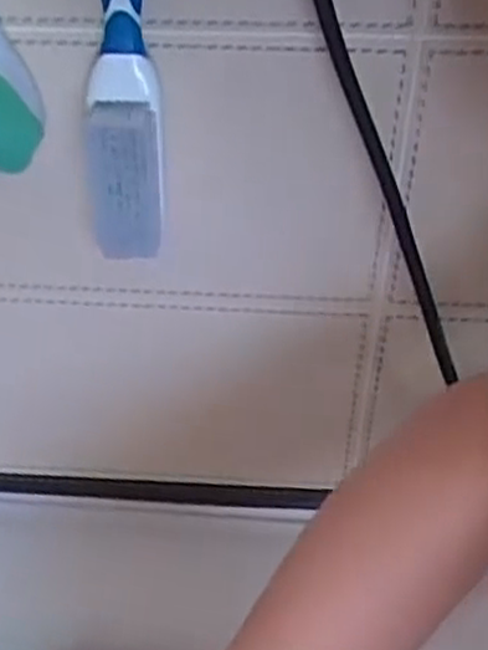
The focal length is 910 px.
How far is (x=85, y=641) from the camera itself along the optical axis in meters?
0.58

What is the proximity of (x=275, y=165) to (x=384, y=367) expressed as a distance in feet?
0.48

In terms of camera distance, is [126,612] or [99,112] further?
[126,612]

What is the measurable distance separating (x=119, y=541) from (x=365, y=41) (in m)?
0.36

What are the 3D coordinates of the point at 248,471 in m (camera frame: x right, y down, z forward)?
(0.003, 0.097, 0.602)

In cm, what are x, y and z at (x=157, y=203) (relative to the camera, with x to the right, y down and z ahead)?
(-4.2, -5.8, 43.8)

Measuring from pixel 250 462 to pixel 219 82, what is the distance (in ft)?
0.86

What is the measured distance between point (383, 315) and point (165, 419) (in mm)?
155

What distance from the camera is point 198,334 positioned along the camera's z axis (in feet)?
1.74

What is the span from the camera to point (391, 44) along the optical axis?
0.42 meters

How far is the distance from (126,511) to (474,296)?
27.4 cm

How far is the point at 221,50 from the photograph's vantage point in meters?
0.42

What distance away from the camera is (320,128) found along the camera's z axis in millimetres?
439

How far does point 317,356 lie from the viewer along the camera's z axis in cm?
53.9

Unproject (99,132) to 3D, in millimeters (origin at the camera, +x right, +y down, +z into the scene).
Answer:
(-64, -85, 407)

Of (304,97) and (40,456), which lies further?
(40,456)

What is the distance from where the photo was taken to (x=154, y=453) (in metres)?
0.60

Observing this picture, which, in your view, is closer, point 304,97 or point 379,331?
point 304,97

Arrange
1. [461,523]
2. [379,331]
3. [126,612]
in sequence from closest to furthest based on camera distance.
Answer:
[461,523]
[379,331]
[126,612]

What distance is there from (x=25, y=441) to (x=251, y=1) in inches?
12.25

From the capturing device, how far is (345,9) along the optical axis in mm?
491

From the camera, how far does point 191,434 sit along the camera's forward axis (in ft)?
1.92

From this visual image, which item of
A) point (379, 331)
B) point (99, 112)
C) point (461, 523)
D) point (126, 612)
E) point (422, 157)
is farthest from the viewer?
point (126, 612)
